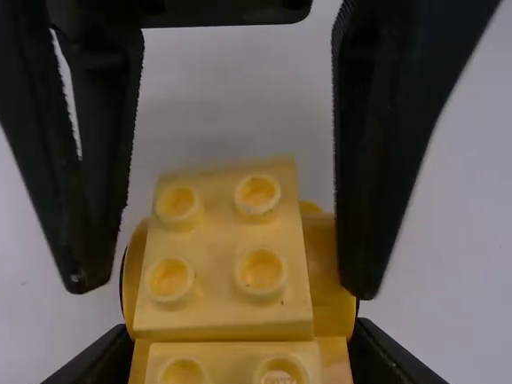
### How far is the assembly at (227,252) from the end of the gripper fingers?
My estimate: 0.037 m.

